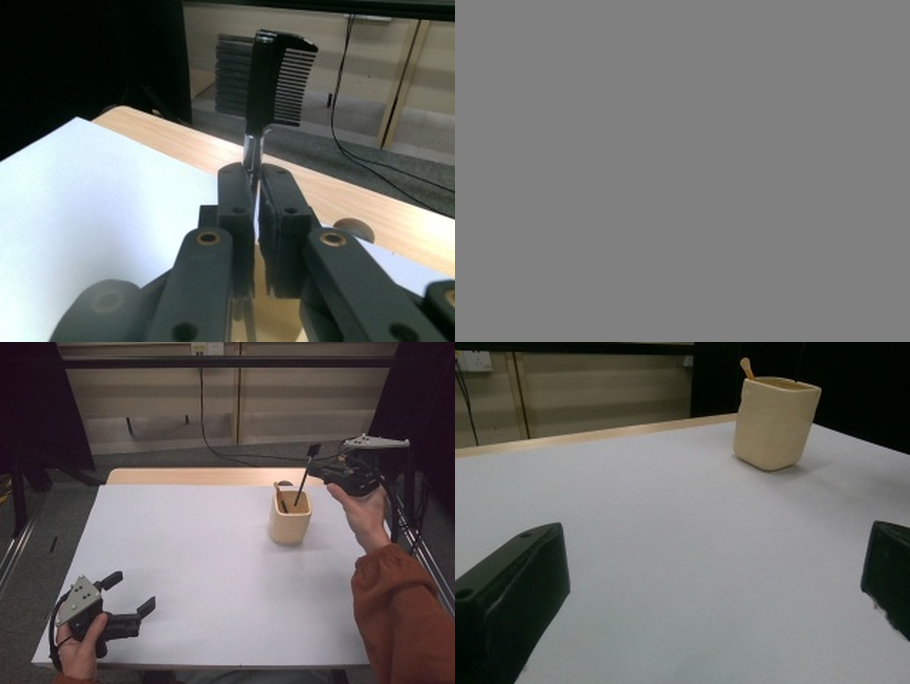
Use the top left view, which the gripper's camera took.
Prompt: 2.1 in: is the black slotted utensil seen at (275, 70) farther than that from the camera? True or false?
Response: true

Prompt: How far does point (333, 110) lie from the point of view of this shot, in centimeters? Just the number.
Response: 179.4

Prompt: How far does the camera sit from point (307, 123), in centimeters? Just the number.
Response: 172.9

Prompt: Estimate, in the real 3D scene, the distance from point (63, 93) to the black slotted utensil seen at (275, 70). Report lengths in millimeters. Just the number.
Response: 1352

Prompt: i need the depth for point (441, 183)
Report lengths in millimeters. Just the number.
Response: 1341

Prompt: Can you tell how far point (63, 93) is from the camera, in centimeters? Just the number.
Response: 122.2

